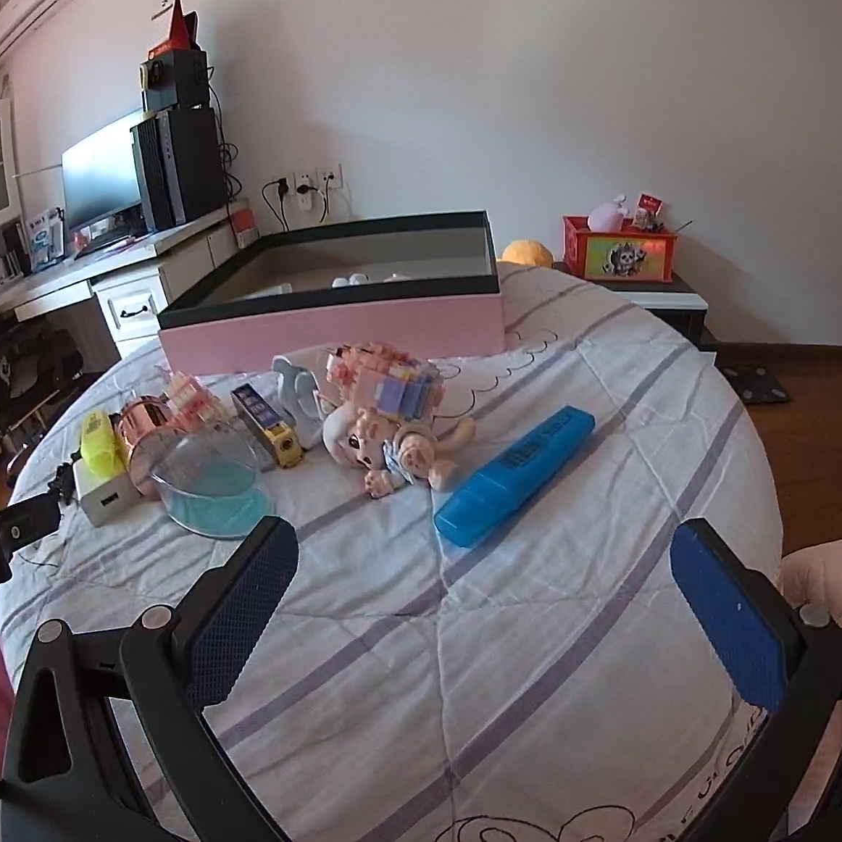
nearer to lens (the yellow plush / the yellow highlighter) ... the yellow highlighter
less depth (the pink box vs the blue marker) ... the blue marker
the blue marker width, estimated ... 2.4 cm
